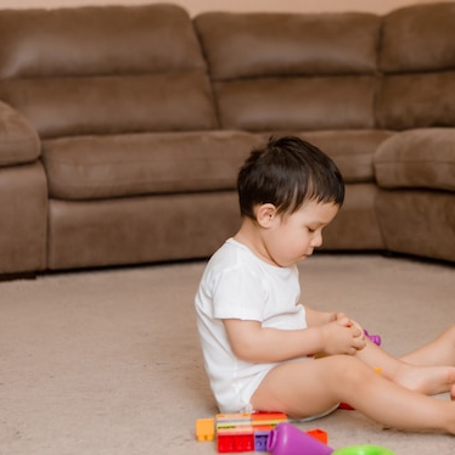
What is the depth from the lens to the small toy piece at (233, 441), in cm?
170.3
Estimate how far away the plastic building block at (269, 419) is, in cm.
174.7
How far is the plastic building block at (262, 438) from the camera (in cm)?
171.4
